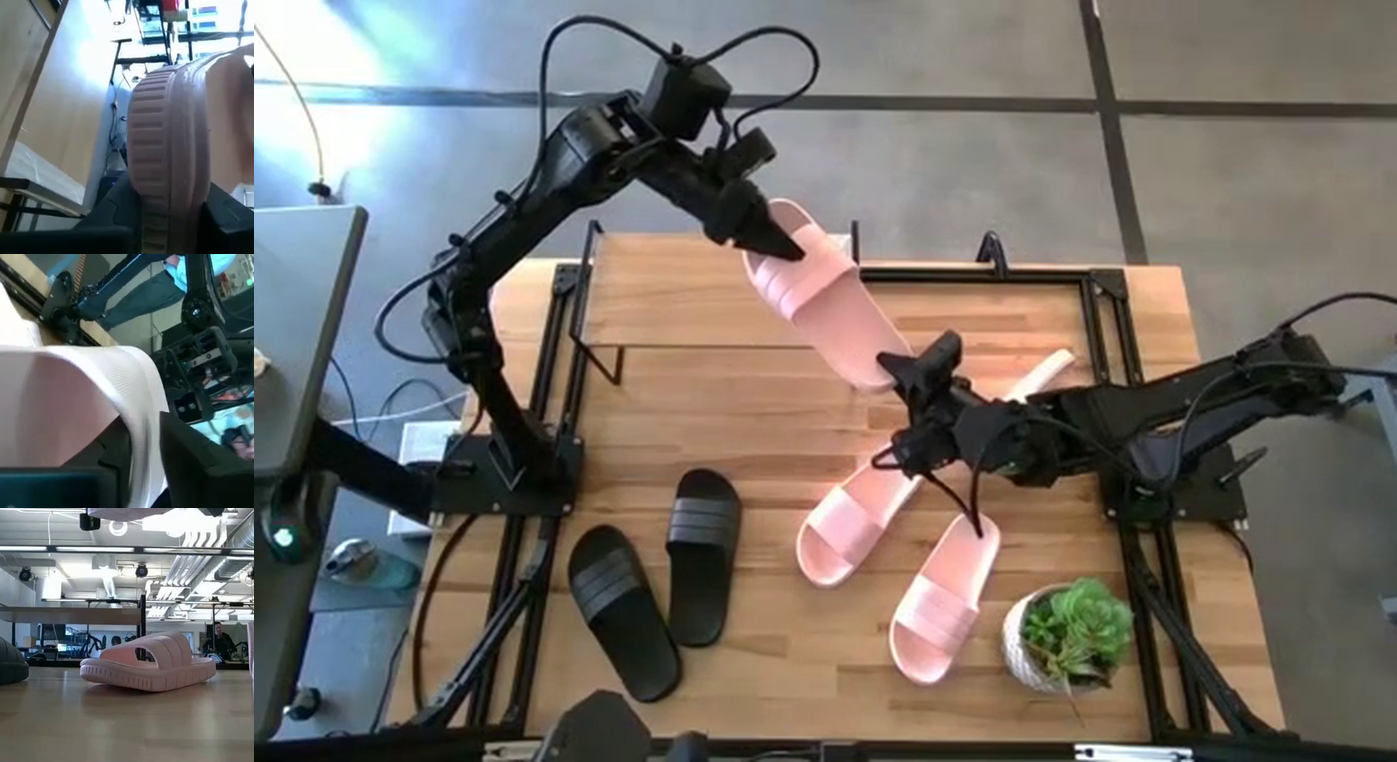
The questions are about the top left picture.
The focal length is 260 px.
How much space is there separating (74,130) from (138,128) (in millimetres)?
348

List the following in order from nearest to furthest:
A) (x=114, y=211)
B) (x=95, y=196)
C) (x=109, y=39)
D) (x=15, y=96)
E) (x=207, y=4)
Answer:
(x=114, y=211) → (x=15, y=96) → (x=109, y=39) → (x=95, y=196) → (x=207, y=4)

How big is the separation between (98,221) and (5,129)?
0.47 metres

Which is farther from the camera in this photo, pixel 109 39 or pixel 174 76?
pixel 109 39

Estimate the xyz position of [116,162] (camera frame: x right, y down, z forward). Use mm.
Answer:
(-139, 472, 3422)

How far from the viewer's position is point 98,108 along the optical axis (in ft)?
1.69

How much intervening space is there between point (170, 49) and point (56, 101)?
9.813ft

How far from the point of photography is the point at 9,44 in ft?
1.58

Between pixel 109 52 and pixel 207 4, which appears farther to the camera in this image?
pixel 207 4

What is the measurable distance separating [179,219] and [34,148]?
279 millimetres

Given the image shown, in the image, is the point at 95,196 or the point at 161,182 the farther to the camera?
the point at 95,196

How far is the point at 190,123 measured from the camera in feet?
0.26

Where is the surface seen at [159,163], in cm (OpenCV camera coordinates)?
(1.0, 1.1, 7.8)

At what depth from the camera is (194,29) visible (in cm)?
442.5

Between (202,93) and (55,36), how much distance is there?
329 millimetres

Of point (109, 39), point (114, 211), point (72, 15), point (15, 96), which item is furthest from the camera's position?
point (109, 39)

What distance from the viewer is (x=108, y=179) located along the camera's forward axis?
3185 millimetres

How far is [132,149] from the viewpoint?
0.268ft

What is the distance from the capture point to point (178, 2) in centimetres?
267.7

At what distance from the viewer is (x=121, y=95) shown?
3.82 metres

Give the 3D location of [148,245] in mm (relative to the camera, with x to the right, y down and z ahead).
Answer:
(6, 35, 76)

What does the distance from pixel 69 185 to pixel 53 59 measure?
0.613 feet

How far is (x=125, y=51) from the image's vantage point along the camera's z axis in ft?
12.47
